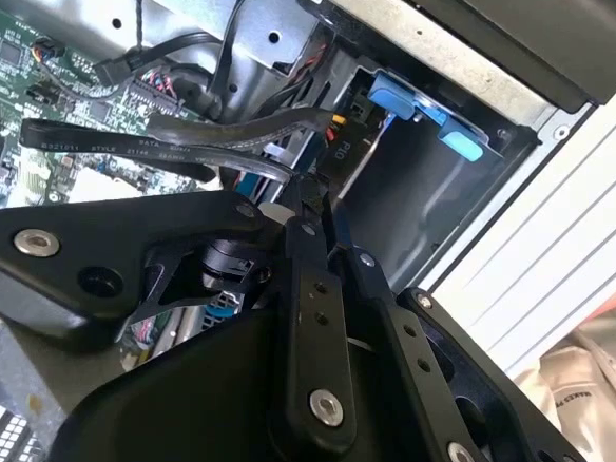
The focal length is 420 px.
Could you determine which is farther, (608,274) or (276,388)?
(608,274)

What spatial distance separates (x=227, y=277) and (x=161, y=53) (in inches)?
7.67

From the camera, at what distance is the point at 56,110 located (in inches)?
10.64

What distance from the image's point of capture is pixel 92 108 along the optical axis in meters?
0.270

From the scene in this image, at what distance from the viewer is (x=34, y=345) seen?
0.063m

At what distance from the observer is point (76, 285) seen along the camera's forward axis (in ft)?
0.214

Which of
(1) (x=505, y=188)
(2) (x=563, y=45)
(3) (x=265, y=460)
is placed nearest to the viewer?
(3) (x=265, y=460)

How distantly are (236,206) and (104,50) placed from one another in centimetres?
22.1

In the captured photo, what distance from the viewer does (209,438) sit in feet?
0.195

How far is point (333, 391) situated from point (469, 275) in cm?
34.3

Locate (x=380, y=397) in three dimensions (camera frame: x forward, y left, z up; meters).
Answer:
(0.080, -0.014, -0.032)

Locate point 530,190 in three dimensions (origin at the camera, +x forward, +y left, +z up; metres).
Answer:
(0.339, -0.179, 0.033)

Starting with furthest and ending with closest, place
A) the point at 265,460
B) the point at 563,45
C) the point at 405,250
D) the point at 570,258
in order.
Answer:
the point at 570,258 > the point at 405,250 > the point at 563,45 > the point at 265,460

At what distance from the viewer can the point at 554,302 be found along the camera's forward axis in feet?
1.320

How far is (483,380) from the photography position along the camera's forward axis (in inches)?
3.75

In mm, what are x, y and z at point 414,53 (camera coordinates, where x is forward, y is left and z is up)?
(125, -32, 54)

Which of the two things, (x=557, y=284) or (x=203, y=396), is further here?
(x=557, y=284)

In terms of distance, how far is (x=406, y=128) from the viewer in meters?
0.256

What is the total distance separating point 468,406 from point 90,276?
85 mm

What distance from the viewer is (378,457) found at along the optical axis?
2.67 inches

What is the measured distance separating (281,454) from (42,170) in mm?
303
